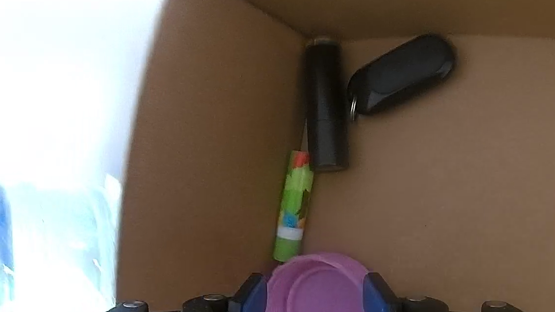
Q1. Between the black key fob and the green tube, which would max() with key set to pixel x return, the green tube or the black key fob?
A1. the black key fob

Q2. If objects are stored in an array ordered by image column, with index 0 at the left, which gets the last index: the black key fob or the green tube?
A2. the black key fob

